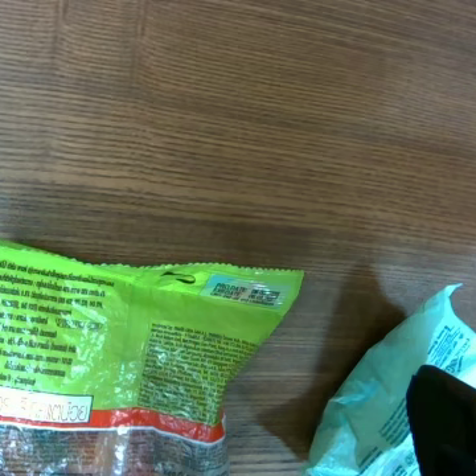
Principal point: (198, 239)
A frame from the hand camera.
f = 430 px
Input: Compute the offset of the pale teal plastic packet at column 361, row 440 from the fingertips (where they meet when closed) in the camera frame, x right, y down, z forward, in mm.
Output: 84, 68, 119
